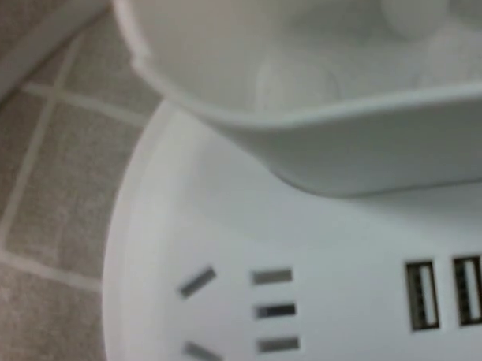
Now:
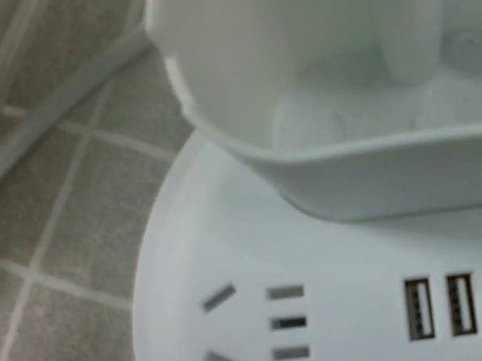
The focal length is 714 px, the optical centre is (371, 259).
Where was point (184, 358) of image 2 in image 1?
[161, 349]
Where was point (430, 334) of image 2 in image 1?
[434, 324]
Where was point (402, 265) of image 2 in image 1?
[403, 246]
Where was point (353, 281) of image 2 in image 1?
[347, 264]
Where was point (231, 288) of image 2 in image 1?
[211, 272]
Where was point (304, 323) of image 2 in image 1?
[293, 311]
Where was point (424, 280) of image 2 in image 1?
[427, 263]
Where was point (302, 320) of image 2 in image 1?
[291, 308]
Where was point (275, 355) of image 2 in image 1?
[261, 346]
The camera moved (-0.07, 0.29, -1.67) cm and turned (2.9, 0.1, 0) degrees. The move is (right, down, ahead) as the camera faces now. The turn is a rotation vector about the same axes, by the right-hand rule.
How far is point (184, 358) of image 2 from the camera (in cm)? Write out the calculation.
Match in image 1: (161, 349)
Lens distortion: small
Corrected for the turn = (161, 349) rotated by (-2.9, -0.1, 0) degrees = (158, 386)
Parallax in y = 386 - 358 = 28 px
Pixels from centre = 386 - 259 = 127 px
Depth = (focal length · move down - pixels from centre · move ahead) / parallax = (714 · 0.29 - 127 · (-1.67)) / 28 = (207.06 - (-212.09)) / 28 = 419.15 / 28 = 15.0 cm
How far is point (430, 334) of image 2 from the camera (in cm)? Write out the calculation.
Match in image 1: (434, 324)
Lens distortion: small
Corrected for the turn = (434, 324) rotated by (-2.9, -0.1, 0) degrees = (433, 361)
Parallax in y = 361 - 334 = 27 px
Pixels from centre = 361 - 259 = 102 px
Depth = (focal length · move down - pixels from centre · move ahead) / parallax = (714 · 0.29 - 102 · (-1.67)) / 27 = (207.06 - (-170.34)) / 27 = 377.4 / 27 = 14.0 cm
